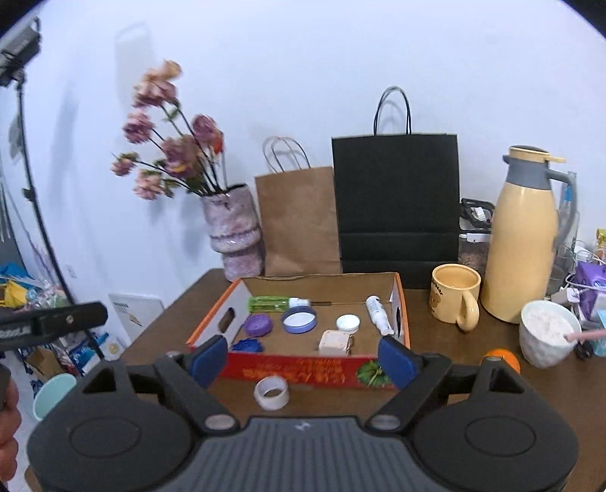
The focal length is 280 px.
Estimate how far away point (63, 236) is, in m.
1.132
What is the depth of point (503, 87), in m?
0.410
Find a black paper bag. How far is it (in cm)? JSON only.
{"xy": [395, 204], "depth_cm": 52.6}
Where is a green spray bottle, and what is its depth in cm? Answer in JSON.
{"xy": [270, 303], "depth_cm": 57.5}
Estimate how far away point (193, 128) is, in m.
0.473
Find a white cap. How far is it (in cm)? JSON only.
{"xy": [347, 323], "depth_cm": 49.0}
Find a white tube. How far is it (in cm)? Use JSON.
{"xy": [378, 313], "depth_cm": 48.5}
